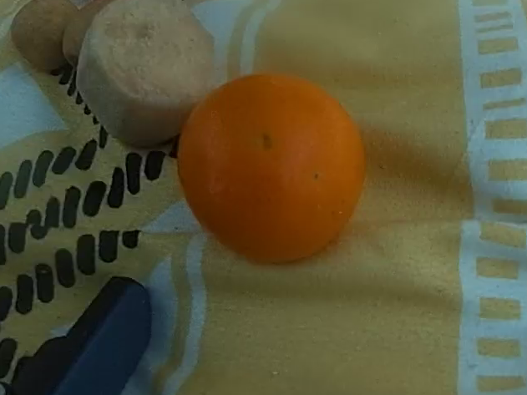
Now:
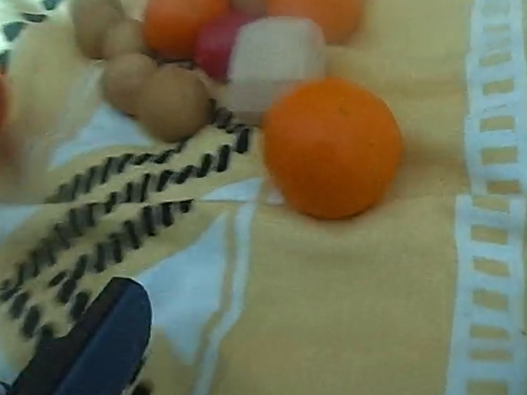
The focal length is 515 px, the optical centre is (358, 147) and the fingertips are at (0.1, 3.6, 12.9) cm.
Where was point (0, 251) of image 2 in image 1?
out of view
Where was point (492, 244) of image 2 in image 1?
[502, 279]
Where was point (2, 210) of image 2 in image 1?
out of view
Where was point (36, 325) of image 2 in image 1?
out of view
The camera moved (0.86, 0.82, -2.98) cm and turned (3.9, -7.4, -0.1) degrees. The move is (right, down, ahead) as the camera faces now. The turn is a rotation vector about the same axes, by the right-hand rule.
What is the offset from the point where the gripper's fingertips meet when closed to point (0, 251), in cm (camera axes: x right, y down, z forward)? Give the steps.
In image 1: out of view, so can't triangulate
Depth by eye ≈ 12.6 cm
Right of the camera ≈ -10.8 cm
Down from the camera ≈ 3.2 cm
Offset = (right, down, depth) − fingertips = (-10.8, 3.2, 12.6) − (0.1, 3.6, 12.9) = (-10.9, -0.4, -0.3) cm
Between the fingers? no
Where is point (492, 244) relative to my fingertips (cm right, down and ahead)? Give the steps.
In image 1: (502, 279)
Lens distortion: small
Corrected for the turn = (502, 279) rotated by (-3.9, 7.4, 0.1) degrees = (580, 325)
Shift in x = 580 − 492 = 88 px
Pixels from centre = 580 − 358 = 222 px
Depth = (focal length × move right − pixels from centre × move ahead) / shift = (515 × 0.86 − 222 × (-2.98)) / 88 = (442.9 − (-661.56)) / 88 = 1104.46 / 88 = 12.6 cm
Right of the camera ≈ 3.4 cm
Down from the camera ≈ 2.4 cm
Offset = (right, down, depth) − fingertips = (3.4, 2.4, 12.6) − (0.1, 3.6, 12.9) = (3.3, -1.2, -0.3) cm
Between the fingers? maybe
